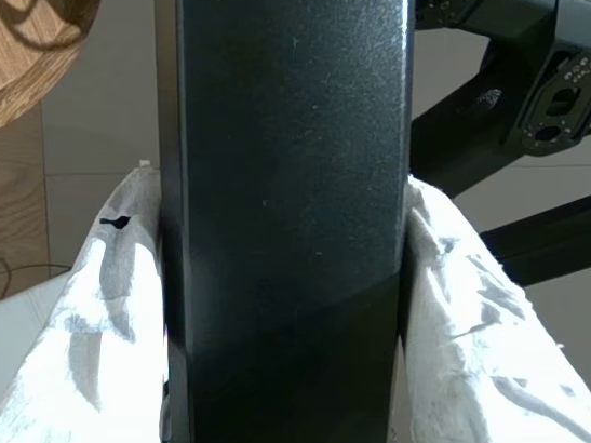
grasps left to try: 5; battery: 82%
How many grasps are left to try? There are 5 grasps left to try.
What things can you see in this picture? I can see a long dark panel in the middle, two gripper fingers wrapped in white material, part of a round wooden surface, some black frame parts and a tiled floor.
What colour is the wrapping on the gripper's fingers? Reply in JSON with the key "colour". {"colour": "white"}
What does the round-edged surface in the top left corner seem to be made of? It seems to be made of wood.
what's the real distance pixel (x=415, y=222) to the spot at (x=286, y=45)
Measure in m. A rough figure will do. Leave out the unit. 0.04
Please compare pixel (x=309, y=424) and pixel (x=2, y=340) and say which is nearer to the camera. pixel (x=309, y=424)
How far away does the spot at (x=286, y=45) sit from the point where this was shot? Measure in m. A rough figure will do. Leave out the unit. 0.12
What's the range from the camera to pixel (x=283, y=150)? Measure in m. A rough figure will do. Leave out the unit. 0.12
